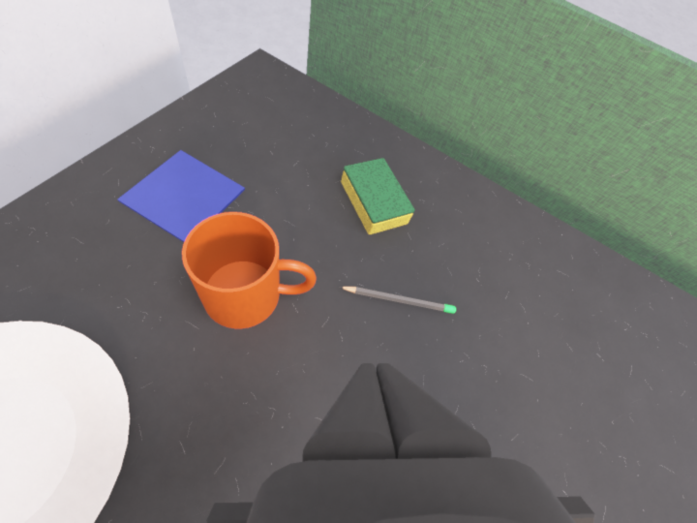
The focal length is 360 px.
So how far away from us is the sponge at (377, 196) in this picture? The sponge at (377, 196) sits about 45 cm away.
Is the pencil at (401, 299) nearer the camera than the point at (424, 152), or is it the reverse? I'd say the pencil at (401, 299).
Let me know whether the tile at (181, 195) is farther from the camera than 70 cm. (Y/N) N
